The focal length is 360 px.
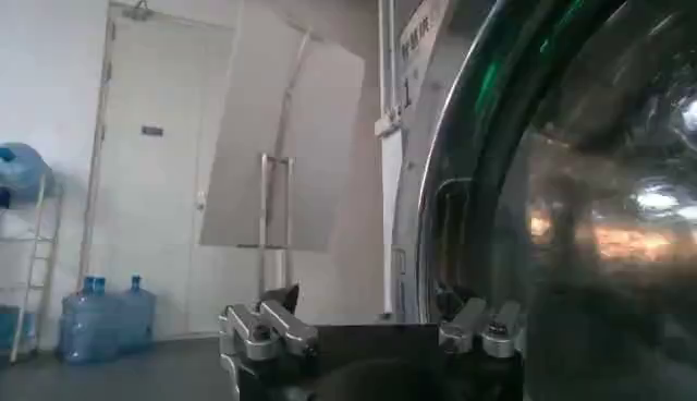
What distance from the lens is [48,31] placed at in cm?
266.8

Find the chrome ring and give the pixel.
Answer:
[442, 219]

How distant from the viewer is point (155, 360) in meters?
2.19

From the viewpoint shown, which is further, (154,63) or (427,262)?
(154,63)

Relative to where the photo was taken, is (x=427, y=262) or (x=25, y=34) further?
(x=25, y=34)

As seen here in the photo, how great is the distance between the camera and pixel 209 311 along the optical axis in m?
2.85

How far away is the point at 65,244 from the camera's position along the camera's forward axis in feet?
8.39

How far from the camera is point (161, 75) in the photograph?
295.2 centimetres

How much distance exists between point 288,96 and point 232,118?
0.24 m

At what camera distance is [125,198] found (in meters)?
2.75

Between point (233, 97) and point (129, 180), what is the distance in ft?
6.66

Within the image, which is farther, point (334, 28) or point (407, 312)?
point (334, 28)

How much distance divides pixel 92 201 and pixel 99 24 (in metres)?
1.42

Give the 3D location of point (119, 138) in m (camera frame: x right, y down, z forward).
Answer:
(-1.837, -0.528, 2.787)

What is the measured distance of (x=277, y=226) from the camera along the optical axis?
1402 mm

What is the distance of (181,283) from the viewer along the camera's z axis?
9.248 ft

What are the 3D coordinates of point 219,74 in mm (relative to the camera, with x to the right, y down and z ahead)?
(-1160, -1154, 3117)

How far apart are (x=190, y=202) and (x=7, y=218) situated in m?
1.16
